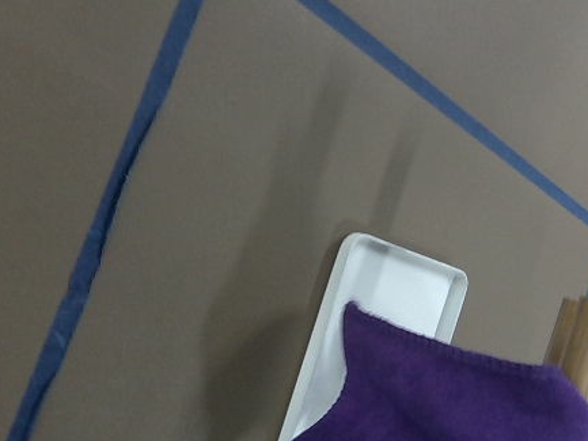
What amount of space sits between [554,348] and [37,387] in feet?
0.710

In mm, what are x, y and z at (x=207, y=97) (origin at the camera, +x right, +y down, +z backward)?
(-38, -54, -283)

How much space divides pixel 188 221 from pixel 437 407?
0.135 metres

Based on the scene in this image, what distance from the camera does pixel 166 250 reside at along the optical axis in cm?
28.3

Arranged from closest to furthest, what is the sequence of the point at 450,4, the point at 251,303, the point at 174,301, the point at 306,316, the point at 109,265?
the point at 109,265, the point at 174,301, the point at 251,303, the point at 306,316, the point at 450,4

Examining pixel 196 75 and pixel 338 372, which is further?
pixel 338 372

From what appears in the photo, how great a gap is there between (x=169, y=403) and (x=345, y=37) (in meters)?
0.198

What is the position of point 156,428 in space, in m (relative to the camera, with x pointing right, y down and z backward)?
(-0.063, 0.096, -0.293)

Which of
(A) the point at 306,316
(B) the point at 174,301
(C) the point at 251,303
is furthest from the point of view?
(A) the point at 306,316

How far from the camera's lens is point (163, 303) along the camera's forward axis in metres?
0.285

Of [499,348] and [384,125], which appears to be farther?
[499,348]

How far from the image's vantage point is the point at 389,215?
14.16 inches

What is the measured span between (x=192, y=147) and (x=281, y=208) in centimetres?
5.7

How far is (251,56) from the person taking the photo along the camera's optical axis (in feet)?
0.959

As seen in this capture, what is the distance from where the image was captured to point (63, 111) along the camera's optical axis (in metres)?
0.249

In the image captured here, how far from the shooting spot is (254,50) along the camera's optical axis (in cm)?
29.3

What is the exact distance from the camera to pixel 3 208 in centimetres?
24.2

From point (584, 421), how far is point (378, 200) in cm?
16.3

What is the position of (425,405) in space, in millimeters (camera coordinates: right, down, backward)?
(55, 77, -256)

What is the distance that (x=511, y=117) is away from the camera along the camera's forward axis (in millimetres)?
411

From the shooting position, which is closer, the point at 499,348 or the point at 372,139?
the point at 372,139

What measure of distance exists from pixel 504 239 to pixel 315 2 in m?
0.217

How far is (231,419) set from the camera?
317mm
